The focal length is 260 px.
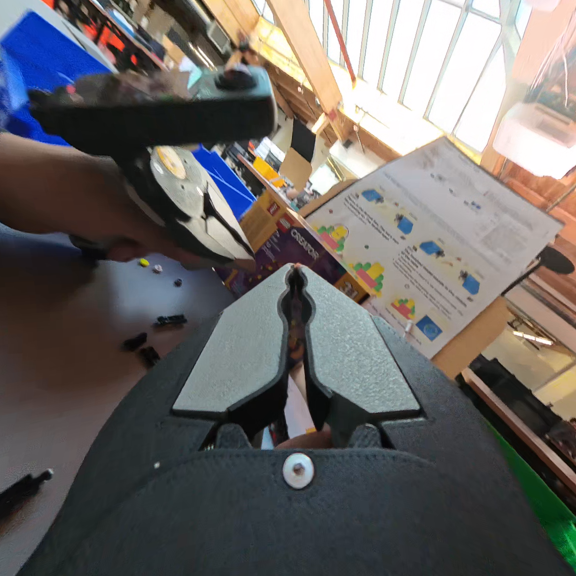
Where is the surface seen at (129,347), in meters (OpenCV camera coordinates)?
(-0.119, 0.045, 0.201)

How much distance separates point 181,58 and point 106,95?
21.238 ft

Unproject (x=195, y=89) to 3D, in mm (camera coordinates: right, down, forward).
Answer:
(-49, -105, 142)

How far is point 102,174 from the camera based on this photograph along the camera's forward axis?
0.177 metres

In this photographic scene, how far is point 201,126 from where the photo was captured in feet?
0.494

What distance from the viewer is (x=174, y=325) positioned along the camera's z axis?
0.830 feet

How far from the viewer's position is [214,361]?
78 mm

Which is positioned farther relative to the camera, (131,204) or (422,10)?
(422,10)

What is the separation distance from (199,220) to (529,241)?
0.527m

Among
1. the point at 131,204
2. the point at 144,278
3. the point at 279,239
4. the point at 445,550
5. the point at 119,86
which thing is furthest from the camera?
the point at 279,239

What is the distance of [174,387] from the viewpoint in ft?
0.231

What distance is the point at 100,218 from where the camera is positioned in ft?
0.620

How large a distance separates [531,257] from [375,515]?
1.763 feet

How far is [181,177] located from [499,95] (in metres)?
7.074

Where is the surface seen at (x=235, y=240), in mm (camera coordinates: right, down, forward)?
(-50, -45, 255)

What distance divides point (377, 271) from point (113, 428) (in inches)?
15.28

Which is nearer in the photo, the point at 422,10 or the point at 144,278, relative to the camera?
the point at 144,278

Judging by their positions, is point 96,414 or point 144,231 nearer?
point 96,414

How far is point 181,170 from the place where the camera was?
195mm

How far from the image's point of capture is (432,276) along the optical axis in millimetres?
390

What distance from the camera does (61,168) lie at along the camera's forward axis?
6.75 inches

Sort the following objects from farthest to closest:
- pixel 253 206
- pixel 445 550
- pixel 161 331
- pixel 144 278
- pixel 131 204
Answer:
pixel 253 206 > pixel 144 278 > pixel 161 331 > pixel 131 204 > pixel 445 550

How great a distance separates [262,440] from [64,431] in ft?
0.440
